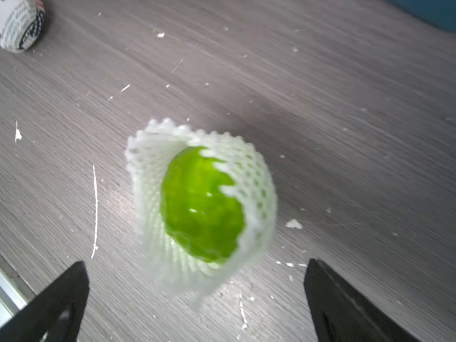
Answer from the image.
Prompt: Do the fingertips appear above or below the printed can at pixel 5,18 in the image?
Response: below

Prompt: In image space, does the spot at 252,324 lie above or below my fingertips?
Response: below

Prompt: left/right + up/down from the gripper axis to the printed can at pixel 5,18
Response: 18.0cm left and 9.0cm up

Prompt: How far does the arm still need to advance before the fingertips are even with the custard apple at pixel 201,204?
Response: 2.6cm

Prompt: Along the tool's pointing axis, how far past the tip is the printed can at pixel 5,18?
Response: 16.6cm

